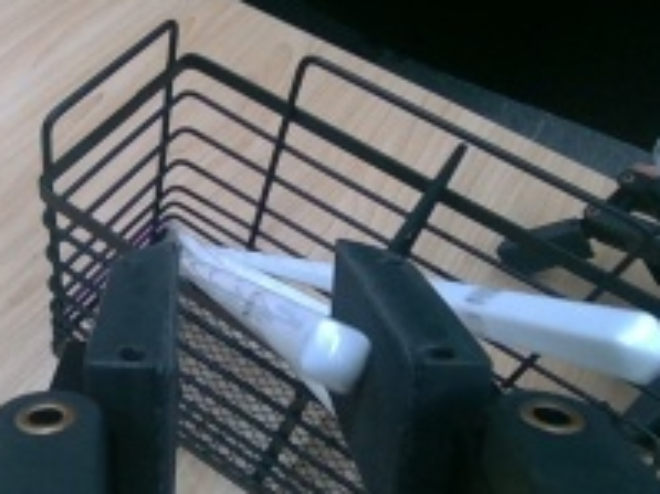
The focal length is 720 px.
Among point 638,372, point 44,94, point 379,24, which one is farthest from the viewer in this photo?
point 379,24

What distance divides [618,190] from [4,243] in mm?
294

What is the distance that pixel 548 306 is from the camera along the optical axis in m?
0.107

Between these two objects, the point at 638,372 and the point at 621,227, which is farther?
the point at 621,227

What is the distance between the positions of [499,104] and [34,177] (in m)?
1.244

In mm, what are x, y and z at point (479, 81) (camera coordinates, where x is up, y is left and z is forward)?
(290, -251, 1342)

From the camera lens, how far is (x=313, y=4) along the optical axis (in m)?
1.379

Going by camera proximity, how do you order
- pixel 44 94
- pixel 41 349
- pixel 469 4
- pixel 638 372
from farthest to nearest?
pixel 469 4 > pixel 44 94 > pixel 41 349 > pixel 638 372

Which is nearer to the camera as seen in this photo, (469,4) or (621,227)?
(621,227)

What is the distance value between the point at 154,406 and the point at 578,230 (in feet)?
1.083

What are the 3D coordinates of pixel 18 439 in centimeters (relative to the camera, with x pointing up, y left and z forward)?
(-1.8, 2.9, 6.2)

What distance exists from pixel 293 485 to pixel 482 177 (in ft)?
0.808

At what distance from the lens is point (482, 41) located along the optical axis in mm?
1288

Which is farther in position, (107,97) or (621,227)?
(107,97)

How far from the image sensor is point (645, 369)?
0.096 meters

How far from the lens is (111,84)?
418mm

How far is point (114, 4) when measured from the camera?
1.525ft

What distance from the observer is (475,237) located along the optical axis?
1.366 feet

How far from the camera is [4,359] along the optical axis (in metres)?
0.293

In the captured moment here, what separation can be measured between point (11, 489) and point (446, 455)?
45 millimetres

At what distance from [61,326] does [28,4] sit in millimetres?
277

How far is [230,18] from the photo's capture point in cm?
48.5

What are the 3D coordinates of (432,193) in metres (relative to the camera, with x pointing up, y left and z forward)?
(0.016, -0.029, 0.224)
